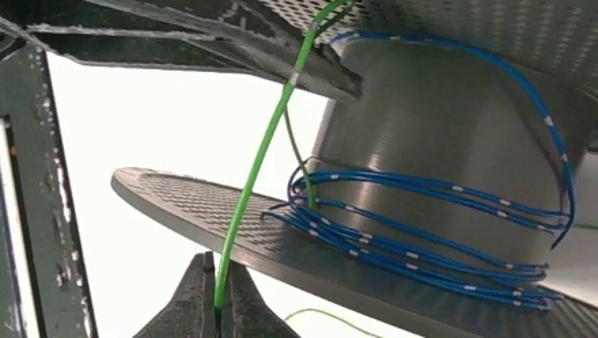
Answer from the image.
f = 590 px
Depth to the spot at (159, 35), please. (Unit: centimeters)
13.2 centimeters.
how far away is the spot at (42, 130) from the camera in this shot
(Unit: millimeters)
That's 402 millimeters.
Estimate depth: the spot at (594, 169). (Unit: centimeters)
It's roughly 27.4 centimeters from the lens.
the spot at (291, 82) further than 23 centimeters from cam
no
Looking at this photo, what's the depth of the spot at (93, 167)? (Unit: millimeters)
Close to 381 millimeters.
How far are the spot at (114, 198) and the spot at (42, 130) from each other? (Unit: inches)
I get 3.3 inches.
